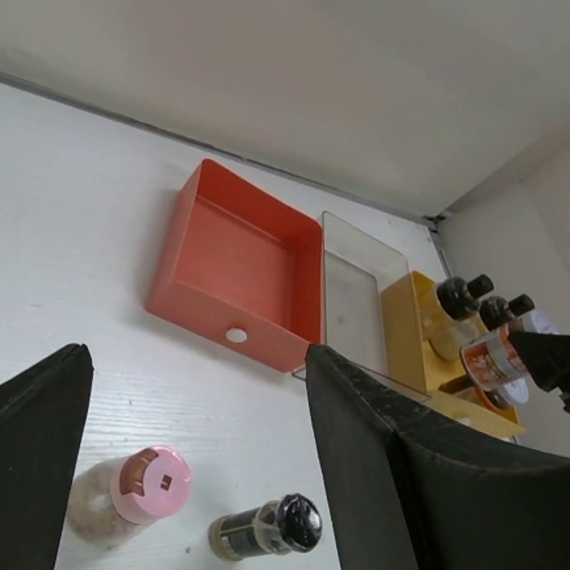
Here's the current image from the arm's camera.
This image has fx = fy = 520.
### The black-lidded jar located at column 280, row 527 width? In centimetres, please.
I'd estimate 3.7 cm.

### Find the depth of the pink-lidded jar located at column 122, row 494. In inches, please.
The pink-lidded jar located at column 122, row 494 sits about 13.3 in away.

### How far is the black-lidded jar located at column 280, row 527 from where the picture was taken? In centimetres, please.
It's 37.8 cm away.

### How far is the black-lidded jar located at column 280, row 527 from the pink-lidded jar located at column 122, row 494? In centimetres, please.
My estimate is 12.3 cm.

